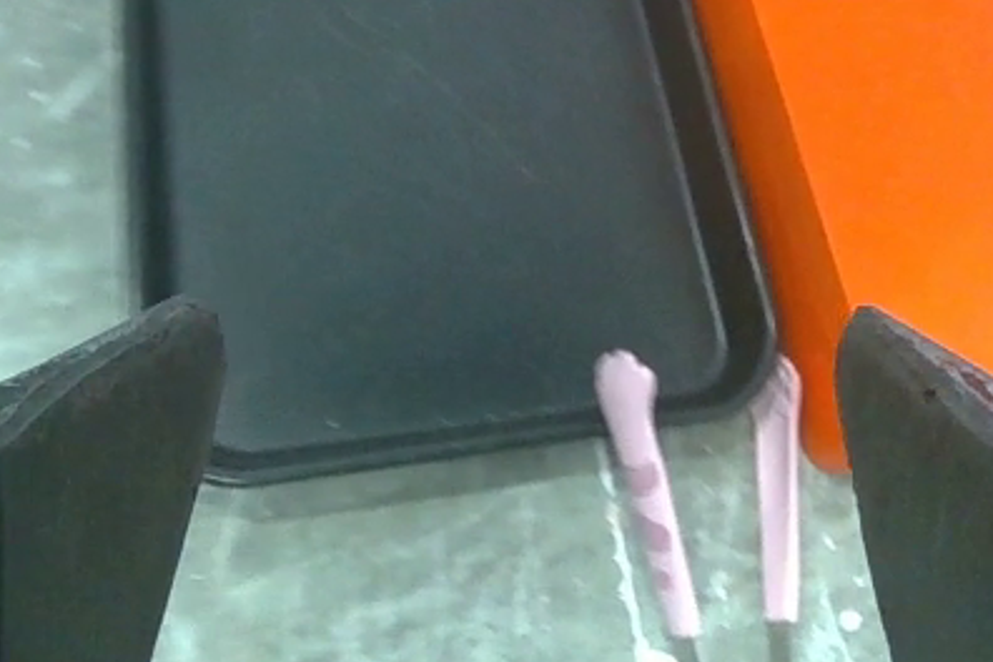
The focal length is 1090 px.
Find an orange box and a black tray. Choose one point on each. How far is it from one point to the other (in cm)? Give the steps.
Orange box: pixel (989, 184), depth: about 42.9 cm
Black tray: pixel (435, 189), depth: about 44.4 cm
Offset in the image plane: about 22.1 cm
Depth offset = 44.4 - 42.9 = 1.5 cm
Total distance = sqrt(offset in the image plane^2 + depth offset^2) = sqrt(22.1^2 + 1.5^2) = 22.2 cm
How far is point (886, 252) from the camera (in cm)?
40.4
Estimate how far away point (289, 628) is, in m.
0.361
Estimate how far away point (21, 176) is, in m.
0.404
